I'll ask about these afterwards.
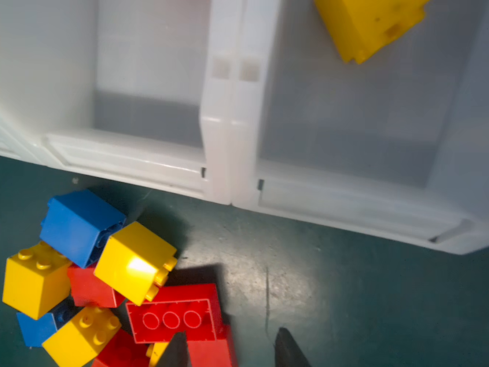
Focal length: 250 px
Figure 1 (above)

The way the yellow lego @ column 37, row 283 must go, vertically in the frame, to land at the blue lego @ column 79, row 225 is up.
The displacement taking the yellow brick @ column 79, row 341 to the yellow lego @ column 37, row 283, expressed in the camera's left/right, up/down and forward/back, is 0.027 metres to the left, 0.043 metres up and 0.005 metres back.
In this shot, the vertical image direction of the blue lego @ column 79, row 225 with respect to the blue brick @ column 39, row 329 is up.
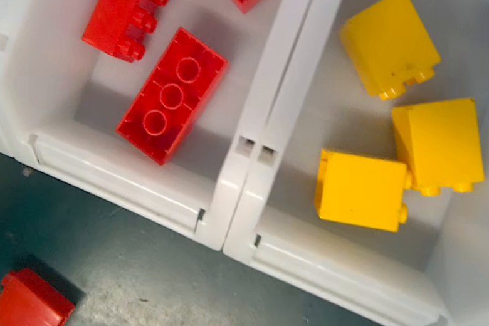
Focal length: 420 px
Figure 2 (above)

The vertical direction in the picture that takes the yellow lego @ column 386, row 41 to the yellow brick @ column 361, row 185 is down.
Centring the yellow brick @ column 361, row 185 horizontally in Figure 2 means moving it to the left.
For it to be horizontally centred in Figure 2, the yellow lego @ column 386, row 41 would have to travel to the left.
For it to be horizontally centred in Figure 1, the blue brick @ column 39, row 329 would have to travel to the right.
